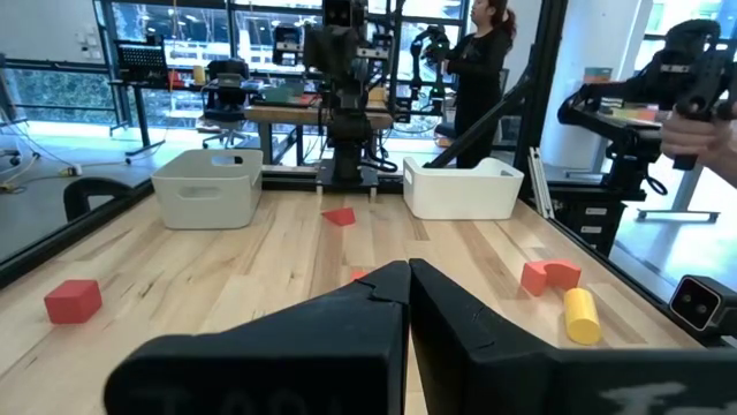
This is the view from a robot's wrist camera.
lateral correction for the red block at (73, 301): left
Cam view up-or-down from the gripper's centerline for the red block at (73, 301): down
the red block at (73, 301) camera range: 34.7 cm
